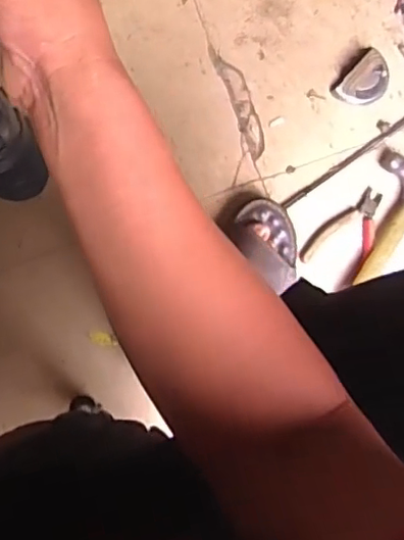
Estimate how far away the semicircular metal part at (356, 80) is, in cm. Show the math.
Endpoints: (379, 51), (341, 102)
Actual size ≈ 9.3 cm
Size in the image = √((379 - 341)² + (102 - 51)²) = 64 px
Focal length ≈ 580 px
Distance = focal length × actual size / size in the image = 580 × 9.3 / 64 = 84.3 cm
